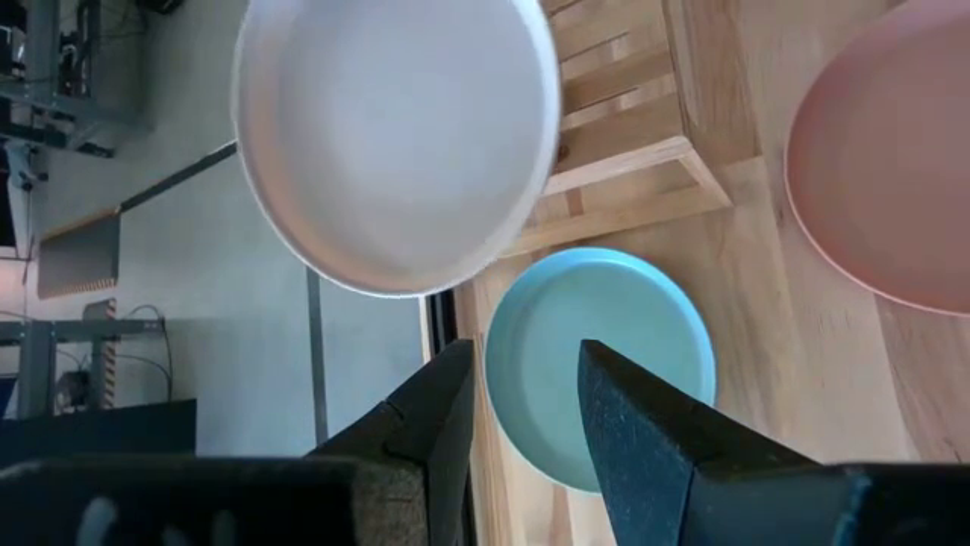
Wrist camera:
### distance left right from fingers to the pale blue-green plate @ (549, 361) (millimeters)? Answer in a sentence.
Measured sideways from the fingers, the position of the pale blue-green plate @ (549, 361) is 40 mm to the right.

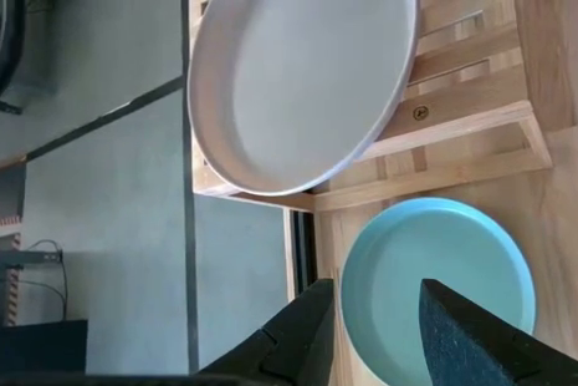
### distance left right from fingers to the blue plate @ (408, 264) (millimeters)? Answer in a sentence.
Measured sideways from the fingers, the position of the blue plate @ (408, 264) is 51 mm to the right.

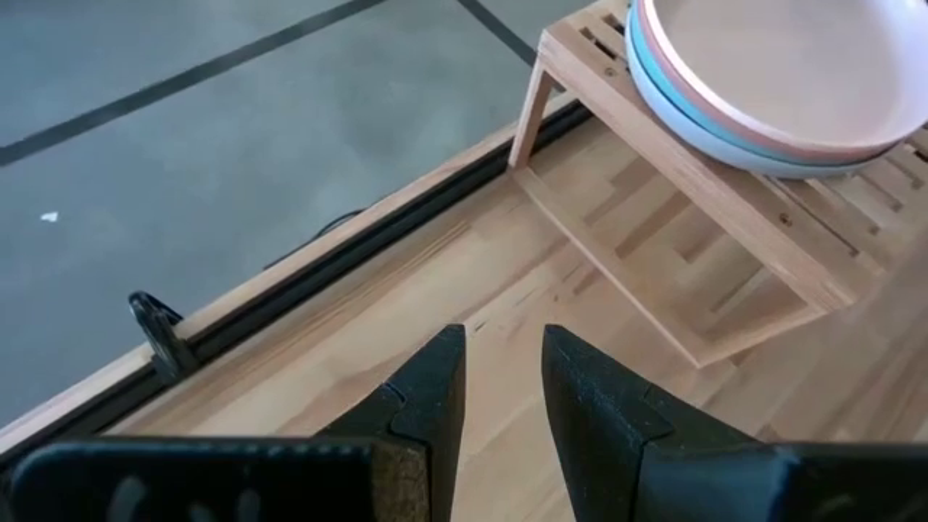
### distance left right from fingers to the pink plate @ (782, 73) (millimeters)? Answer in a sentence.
Measured sideways from the fingers, the position of the pink plate @ (782, 73) is 184 mm to the right.

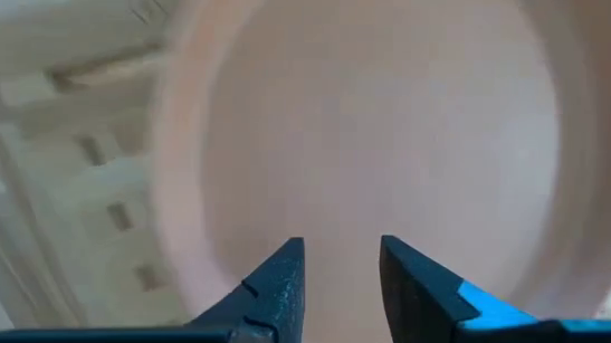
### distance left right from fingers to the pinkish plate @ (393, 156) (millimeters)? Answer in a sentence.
Measured sideways from the fingers, the position of the pinkish plate @ (393, 156) is 26 mm to the right.

